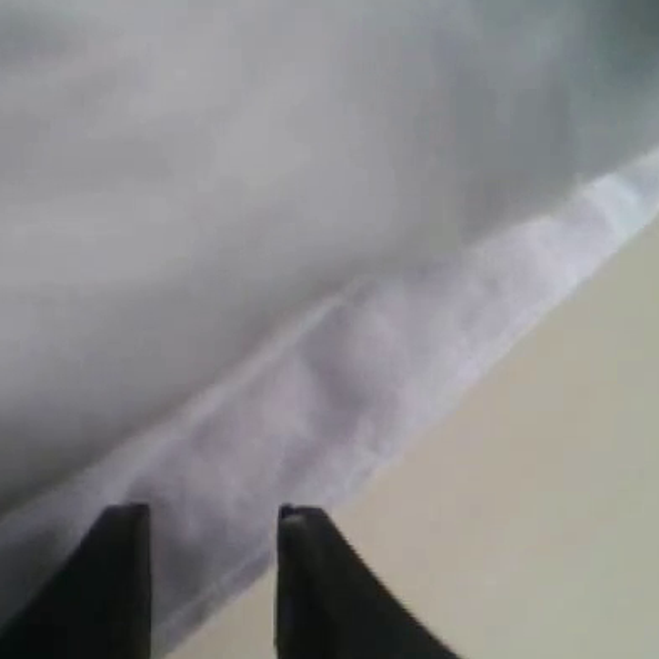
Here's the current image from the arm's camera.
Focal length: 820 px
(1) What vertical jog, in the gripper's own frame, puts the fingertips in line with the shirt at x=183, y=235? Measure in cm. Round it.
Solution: up: 4 centimeters
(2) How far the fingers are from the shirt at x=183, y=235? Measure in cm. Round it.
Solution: 5 centimeters
